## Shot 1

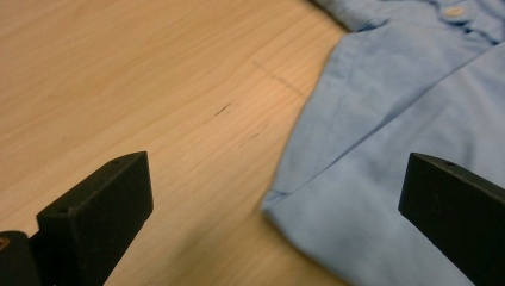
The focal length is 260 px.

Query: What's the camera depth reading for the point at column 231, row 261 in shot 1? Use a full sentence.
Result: Seen from the camera, the point at column 231, row 261 in shot 1 lies at a depth of 114 mm.
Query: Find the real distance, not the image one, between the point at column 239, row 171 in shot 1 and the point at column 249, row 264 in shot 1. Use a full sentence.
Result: The estimated distance from the point at column 249, row 264 in shot 1 to the point at column 239, row 171 in shot 1 is 45 mm.
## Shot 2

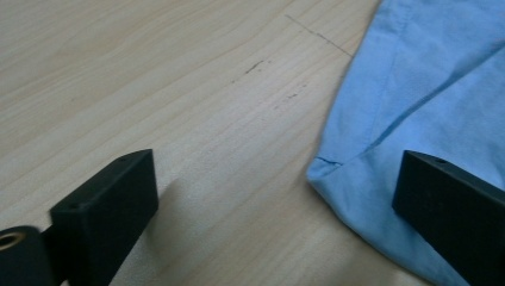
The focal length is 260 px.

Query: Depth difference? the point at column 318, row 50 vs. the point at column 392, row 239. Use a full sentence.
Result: The extra depth of the point at column 318, row 50 over the point at column 392, row 239 is 48 mm.
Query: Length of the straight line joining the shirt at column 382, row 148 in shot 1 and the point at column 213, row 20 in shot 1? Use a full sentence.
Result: The Euclidean distance from the shirt at column 382, row 148 in shot 1 to the point at column 213, row 20 in shot 1 measures 152 mm.
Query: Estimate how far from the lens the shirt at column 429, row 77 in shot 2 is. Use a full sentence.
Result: The distance between the lens and the shirt at column 429, row 77 in shot 2 is 125 mm.
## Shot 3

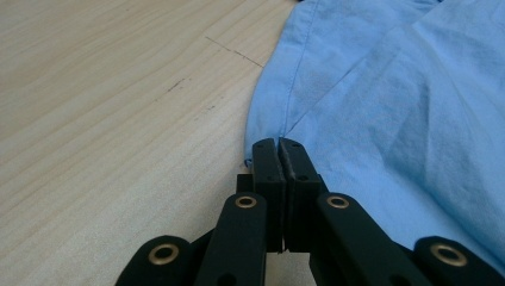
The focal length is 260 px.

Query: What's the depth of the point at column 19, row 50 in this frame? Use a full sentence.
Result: The point at column 19, row 50 has a depth from the camera of 155 mm.
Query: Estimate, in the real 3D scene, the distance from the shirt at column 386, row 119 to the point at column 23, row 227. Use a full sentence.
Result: In the real scene, the shirt at column 386, row 119 and the point at column 23, row 227 are separated by 158 mm, point to point.
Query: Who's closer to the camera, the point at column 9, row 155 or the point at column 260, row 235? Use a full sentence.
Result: Between the point at column 260, row 235 and the point at column 9, row 155, the nearer to the camera turns out to be the point at column 260, row 235.
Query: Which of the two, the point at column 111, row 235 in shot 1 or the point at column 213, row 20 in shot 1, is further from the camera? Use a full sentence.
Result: Between the point at column 213, row 20 in shot 1 and the point at column 111, row 235 in shot 1, the one that lies farther from the camera is the point at column 213, row 20 in shot 1.
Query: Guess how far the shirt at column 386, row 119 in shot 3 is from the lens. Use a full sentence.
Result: From where the picture was taken, the shirt at column 386, row 119 in shot 3 is about 119 mm away.
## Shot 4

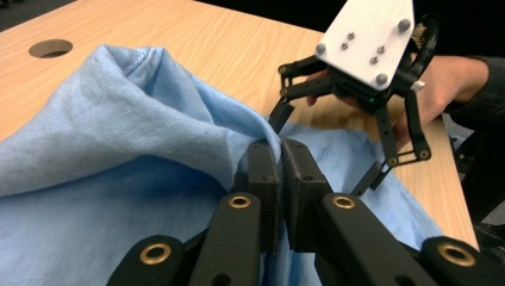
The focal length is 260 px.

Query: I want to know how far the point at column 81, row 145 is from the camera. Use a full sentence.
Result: Seen from the camera, the point at column 81, row 145 lies at a depth of 114 mm.
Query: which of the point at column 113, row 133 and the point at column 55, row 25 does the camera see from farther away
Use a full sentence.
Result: When the point at column 113, row 133 and the point at column 55, row 25 are compared by camera distance, the farther is the point at column 55, row 25.
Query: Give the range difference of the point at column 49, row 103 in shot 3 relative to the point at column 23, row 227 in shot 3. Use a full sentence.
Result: The range offset of the point at column 49, row 103 in shot 3 beyond the point at column 23, row 227 in shot 3 is 35 mm.
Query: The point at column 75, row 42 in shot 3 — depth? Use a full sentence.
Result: The depth of the point at column 75, row 42 in shot 3 is 161 mm.
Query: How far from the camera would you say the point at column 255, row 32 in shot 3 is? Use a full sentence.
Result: The point at column 255, row 32 in shot 3 has a depth from the camera of 173 mm.
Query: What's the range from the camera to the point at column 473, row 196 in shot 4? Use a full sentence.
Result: In camera coordinates, the point at column 473, row 196 in shot 4 has a depth of 454 mm.
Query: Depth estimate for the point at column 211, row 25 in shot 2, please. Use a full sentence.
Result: In camera coordinates, the point at column 211, row 25 in shot 2 has a depth of 148 mm.
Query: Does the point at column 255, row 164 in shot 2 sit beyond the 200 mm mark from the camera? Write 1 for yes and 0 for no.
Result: 0
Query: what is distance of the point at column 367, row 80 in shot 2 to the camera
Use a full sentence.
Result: From where the picture was taken, the point at column 367, row 80 in shot 2 is about 125 mm away.
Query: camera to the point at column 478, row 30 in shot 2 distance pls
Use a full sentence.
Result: The camera sees the point at column 478, row 30 in shot 2 at a depth of 139 mm.
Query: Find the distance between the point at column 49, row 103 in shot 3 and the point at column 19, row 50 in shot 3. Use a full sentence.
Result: A string stretched from the point at column 49, row 103 in shot 3 to the point at column 19, row 50 in shot 3 would measure 53 mm.
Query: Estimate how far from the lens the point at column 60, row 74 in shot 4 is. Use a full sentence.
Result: Relative to the camera, the point at column 60, row 74 in shot 4 sits at a depth of 312 mm.
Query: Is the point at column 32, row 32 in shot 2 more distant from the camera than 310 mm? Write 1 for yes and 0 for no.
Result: 0
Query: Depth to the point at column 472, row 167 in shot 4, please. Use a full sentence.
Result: The picture puts the point at column 472, row 167 in shot 4 at a depth of 442 mm.
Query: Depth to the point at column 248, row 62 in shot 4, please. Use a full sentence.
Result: The point at column 248, row 62 in shot 4 sits 371 mm from the camera.
